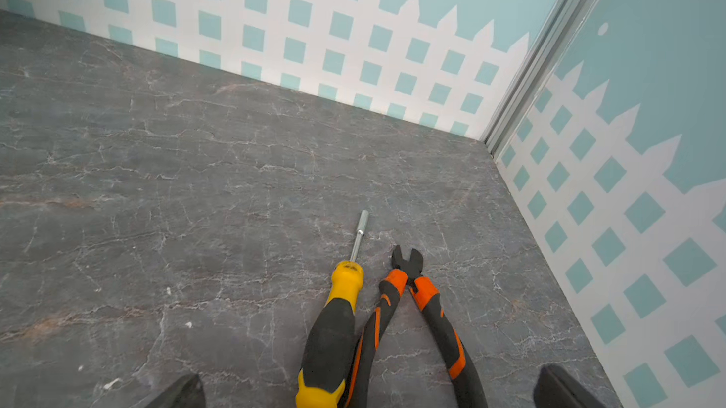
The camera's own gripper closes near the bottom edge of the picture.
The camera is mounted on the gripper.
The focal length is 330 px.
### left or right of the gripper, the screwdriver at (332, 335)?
Left.

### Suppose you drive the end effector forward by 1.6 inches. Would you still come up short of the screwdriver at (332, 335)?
Yes.

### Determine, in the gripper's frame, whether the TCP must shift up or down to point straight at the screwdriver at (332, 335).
Down.

